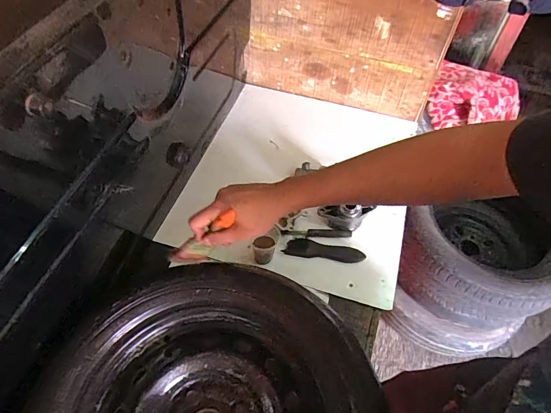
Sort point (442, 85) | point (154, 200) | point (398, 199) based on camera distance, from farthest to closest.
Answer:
1. point (442, 85)
2. point (154, 200)
3. point (398, 199)

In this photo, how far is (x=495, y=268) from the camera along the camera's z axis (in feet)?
3.532

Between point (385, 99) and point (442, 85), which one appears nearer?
point (385, 99)

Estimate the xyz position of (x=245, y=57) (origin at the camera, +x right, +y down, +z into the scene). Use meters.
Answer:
(-0.090, -0.454, 1.160)

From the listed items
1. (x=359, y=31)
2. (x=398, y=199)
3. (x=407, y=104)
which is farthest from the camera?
(x=407, y=104)

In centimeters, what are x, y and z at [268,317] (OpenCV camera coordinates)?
(-1.2, 18.8, 65.1)

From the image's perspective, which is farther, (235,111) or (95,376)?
(235,111)

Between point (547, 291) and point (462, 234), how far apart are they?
374mm

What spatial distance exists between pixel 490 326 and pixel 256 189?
1.061 meters

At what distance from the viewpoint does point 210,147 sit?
1.087m

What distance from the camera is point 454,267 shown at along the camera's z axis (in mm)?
1071

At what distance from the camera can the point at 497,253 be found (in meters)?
1.358

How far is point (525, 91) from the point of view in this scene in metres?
2.156

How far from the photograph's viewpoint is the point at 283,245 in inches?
35.00

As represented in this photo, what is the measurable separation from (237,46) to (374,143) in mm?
497

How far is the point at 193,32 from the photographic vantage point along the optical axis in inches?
47.40

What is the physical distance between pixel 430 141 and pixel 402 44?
0.649 m

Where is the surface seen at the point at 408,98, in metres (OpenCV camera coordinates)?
(0.385, -0.313, 1.106)

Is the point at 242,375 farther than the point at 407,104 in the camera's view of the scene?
No

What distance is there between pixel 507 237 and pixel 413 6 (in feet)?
2.885

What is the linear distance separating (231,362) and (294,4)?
0.878m

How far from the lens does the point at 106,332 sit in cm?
60.1

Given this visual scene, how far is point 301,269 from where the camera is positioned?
86.4cm
